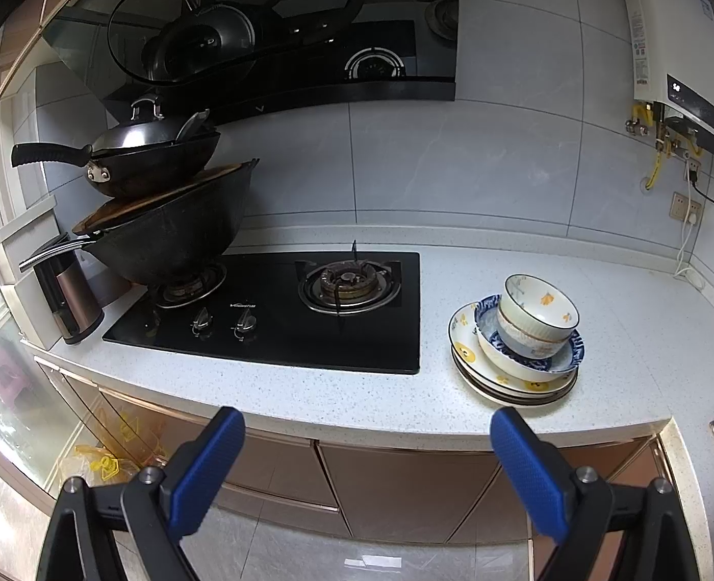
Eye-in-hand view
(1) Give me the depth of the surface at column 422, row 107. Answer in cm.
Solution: 65.2 cm
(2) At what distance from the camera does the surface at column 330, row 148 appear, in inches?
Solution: 29.4 in
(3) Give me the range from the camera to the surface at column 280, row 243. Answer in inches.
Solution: 35.2 in
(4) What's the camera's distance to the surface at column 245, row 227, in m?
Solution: 0.908 m
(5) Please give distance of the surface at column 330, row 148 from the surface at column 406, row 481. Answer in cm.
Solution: 76.4 cm
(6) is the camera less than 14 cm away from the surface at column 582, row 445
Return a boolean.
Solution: false
